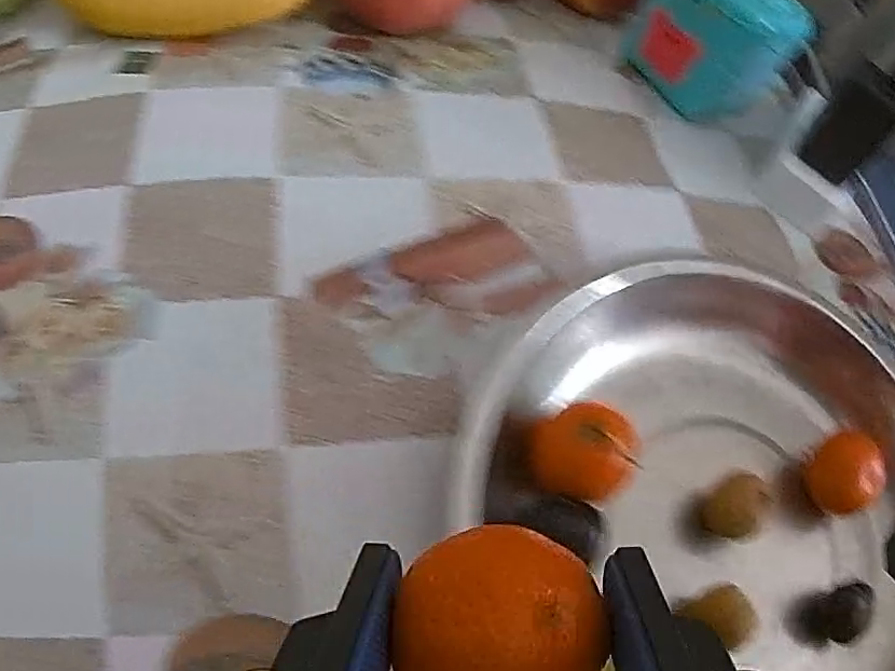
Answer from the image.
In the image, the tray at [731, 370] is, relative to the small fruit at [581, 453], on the right.
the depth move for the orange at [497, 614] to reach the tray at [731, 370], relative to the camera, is farther
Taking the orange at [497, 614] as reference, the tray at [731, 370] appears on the right side in the photo.
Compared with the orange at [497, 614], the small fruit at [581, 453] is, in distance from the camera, farther.
